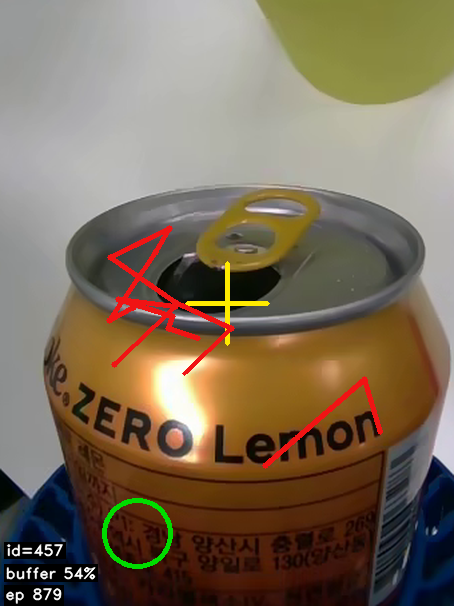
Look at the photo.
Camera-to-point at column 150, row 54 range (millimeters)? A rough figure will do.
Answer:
477 millimetres
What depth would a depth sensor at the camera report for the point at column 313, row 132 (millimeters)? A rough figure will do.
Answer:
424 millimetres
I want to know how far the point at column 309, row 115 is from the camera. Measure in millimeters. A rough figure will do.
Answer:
425 millimetres
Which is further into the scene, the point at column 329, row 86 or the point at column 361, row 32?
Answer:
The point at column 329, row 86
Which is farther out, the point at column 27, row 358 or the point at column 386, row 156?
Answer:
The point at column 27, row 358
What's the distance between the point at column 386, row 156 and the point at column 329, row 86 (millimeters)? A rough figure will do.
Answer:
71 millimetres
